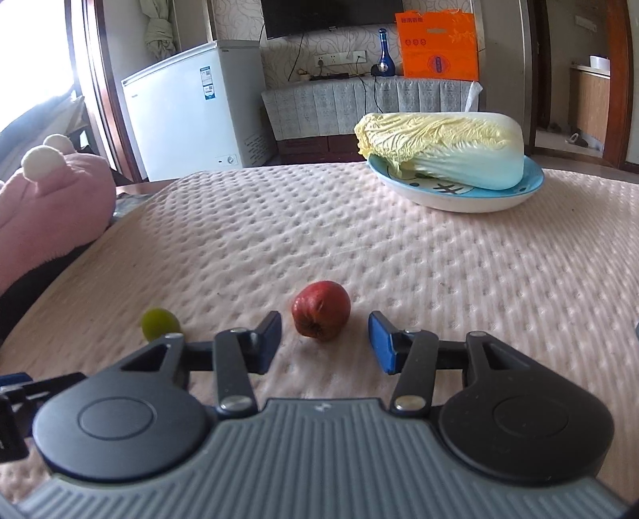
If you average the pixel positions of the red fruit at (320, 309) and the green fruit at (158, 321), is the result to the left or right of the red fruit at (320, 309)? left
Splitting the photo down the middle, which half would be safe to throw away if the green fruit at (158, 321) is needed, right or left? right
